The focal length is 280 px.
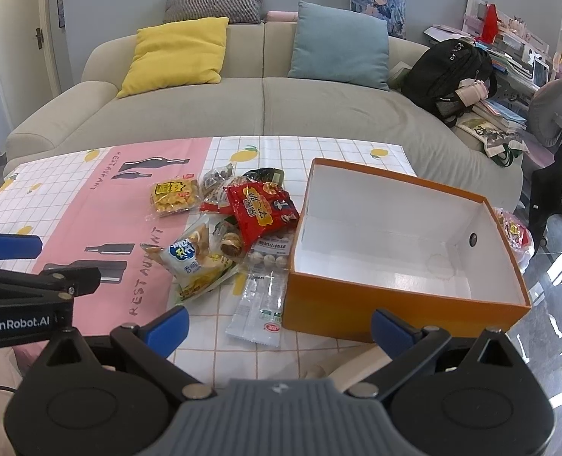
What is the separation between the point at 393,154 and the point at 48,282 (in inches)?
29.21

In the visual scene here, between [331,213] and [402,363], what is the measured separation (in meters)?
0.404

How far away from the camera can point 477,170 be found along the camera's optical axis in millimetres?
800

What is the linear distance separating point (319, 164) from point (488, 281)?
30.9cm

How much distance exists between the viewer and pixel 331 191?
0.431 m

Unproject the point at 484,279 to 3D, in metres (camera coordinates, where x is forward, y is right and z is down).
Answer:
(0.343, 0.307, 0.073)

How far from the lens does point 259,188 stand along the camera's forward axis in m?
0.436

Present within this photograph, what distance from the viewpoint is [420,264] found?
16.32 inches

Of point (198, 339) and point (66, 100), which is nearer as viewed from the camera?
point (198, 339)

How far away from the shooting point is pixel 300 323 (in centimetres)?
31.3

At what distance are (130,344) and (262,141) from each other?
2.148 feet

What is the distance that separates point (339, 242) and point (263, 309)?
0.170 metres

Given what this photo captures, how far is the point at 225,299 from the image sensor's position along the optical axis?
0.359 meters

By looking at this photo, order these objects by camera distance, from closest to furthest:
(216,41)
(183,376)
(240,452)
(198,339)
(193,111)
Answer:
1. (240,452)
2. (183,376)
3. (198,339)
4. (193,111)
5. (216,41)

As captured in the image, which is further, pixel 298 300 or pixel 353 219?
pixel 353 219

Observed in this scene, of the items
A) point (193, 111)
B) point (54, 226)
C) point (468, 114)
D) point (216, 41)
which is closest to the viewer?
point (54, 226)

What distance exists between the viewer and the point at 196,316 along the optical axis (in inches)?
13.30

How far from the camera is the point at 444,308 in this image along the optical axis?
0.804 feet

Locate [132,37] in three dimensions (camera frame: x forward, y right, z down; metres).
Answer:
(1.068, -0.764, -1.002)

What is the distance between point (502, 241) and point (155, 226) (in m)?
0.546

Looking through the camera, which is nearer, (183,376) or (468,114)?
(183,376)

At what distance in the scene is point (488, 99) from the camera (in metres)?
0.863

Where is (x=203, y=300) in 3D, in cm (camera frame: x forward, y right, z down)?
(35.6, -10.2, 9.5)
